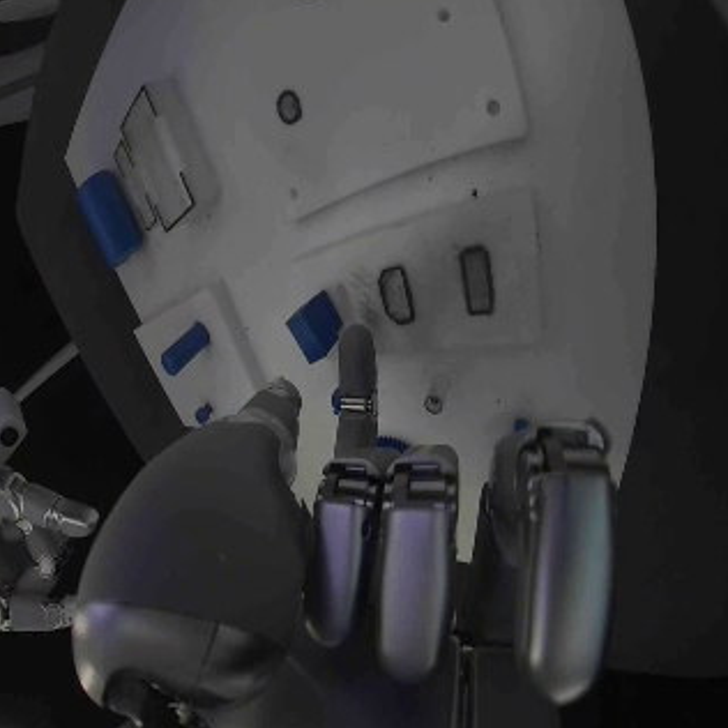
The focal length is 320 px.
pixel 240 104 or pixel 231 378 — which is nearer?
pixel 240 104

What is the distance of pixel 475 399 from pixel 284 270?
0.423 feet

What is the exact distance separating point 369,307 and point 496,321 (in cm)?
6.6

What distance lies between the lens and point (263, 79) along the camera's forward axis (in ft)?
0.427

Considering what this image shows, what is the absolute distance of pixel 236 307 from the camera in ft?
0.714

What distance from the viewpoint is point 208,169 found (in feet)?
0.536

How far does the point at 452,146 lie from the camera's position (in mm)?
120

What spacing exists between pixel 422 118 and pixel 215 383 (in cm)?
23.0

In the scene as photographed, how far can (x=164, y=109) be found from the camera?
0.144 metres

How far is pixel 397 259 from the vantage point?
15.5 cm

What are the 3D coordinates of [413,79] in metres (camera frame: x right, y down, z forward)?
(0.024, -0.093, 0.112)

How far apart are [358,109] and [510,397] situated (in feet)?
0.459

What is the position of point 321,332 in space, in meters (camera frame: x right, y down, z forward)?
(-0.023, -0.013, 0.169)

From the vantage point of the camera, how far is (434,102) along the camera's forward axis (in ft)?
0.373

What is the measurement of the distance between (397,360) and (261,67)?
5.77 inches

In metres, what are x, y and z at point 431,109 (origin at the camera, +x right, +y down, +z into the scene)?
(0.031, -0.083, 0.116)

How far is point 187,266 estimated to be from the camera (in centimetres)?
21.9

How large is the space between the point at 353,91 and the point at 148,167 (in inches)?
5.83

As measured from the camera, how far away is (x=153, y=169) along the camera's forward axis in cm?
16.7
